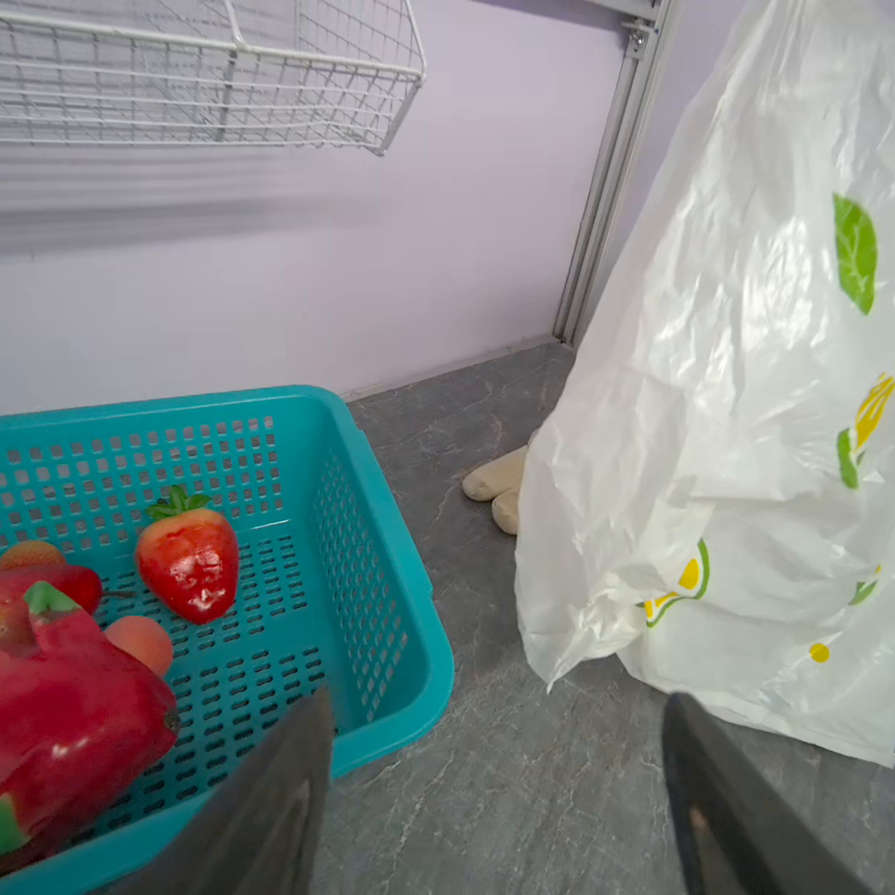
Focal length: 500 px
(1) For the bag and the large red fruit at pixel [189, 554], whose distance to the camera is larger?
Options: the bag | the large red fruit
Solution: the large red fruit
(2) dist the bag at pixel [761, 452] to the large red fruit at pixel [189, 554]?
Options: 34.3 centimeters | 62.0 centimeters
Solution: 34.3 centimeters
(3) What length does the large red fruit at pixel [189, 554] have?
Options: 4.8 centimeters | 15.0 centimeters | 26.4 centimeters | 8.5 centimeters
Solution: 8.5 centimeters
